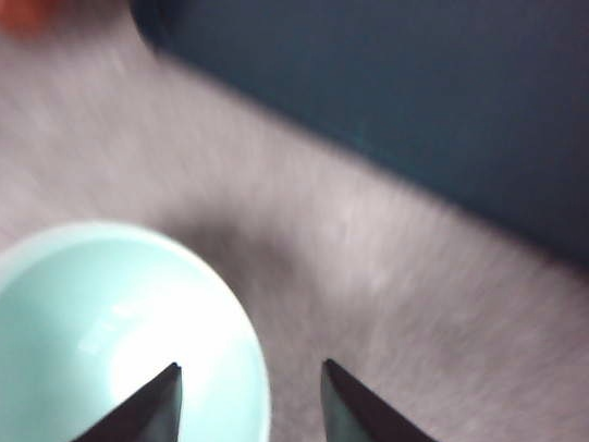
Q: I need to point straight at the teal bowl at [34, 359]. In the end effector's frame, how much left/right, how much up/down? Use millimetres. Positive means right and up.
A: (-89, -40)
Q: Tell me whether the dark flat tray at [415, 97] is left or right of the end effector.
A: right
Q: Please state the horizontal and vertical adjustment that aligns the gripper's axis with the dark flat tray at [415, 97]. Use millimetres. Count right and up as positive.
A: (68, 61)
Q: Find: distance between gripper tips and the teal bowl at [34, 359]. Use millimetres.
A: 121
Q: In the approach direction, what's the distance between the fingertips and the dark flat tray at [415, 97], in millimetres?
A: 111
